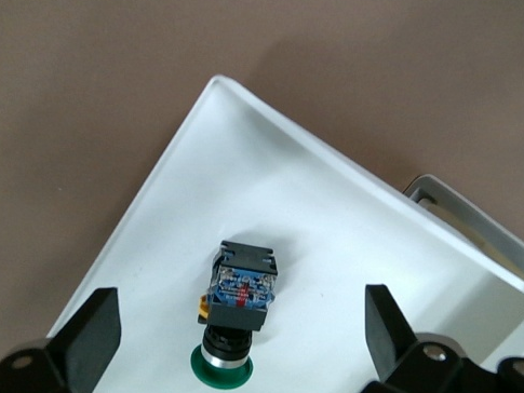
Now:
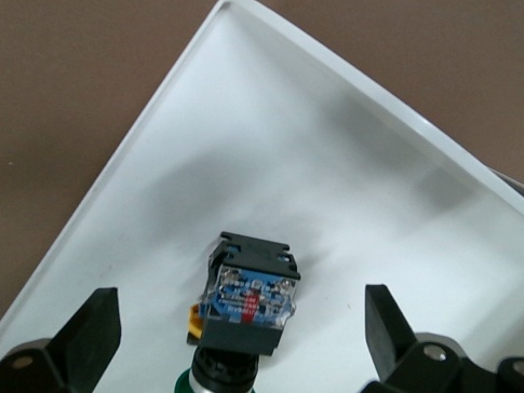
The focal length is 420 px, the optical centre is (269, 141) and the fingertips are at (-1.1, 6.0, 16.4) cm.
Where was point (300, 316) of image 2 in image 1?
[284, 303]
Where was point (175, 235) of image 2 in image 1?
[186, 245]
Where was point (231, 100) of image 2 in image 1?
[225, 147]
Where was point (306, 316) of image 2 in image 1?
[289, 303]
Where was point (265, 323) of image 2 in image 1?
[253, 307]
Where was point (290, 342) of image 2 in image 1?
[277, 323]
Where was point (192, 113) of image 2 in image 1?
[196, 157]
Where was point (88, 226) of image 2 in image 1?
[124, 240]
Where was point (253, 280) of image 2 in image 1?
[243, 276]
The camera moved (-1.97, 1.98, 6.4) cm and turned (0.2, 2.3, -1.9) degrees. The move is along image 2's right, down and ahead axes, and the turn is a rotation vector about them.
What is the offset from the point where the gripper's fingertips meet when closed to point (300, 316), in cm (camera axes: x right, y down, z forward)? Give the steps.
Same point in image 1: (284, 303)
Lens distortion: small
Without the rotation = (284, 303) rotated by (-0.2, -2.3, 1.9) degrees = (262, 305)
Disparity in x = 262 - 300 = -38 px
Pixels from centre = 262 - 269 = -7 px
Depth = (focal length * move right - pixels from centre * move ahead) / disparity = (420 * (-1.97) - (-7) * 6.4) / (-38) = (-827.4 - (-44.8)) / (-38) = -782.6 / (-38) = 20.6 cm
Right of the camera = (x - centre x) * depth / focal length = (300 - 269) * 20.6 / 420 = 1.5 cm
Down from the camera = (y - centre y) * depth / focal length = (316 - 141) * 20.6 / 420 = 8.6 cm
Offset = (right, down, depth) - fingertips = (1.5, 8.6, 20.6) - (-1.1, 6.0, 16.4) = (2.6, 2.6, 4.2) cm
Between the fingers? no
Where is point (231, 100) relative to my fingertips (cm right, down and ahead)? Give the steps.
Same point in image 1: (225, 147)
Lens distortion: small
Without the rotation = (225, 147) rotated by (-0.2, -2.3, 1.9) degrees = (208, 147)
Disparity in y = 147 - 100 = 47 px
Pixels from centre = 147 - 141 = 6 px
Depth = (focal length * move down - pixels from centre * move ahead) / disparity = (420 * 1.98 - 6 * 6.4) / 47 = (831.6 - 38.4) / 47 = 793.2 / 47 = 16.9 cm
Right of the camera = (x - centre x) * depth / focal length = (231 - 269) * 16.9 / 420 = -1.5 cm
Down from the camera = (y - centre y) * depth / focal length = (100 - 141) * 16.9 / 420 = -1.6 cm
Offset = (right, down, depth) - fingertips = (-1.5, -1.6, 16.9) - (-1.1, 6.0, 16.4) = (-0.4, -7.6, 0.5) cm
Between the fingers? no
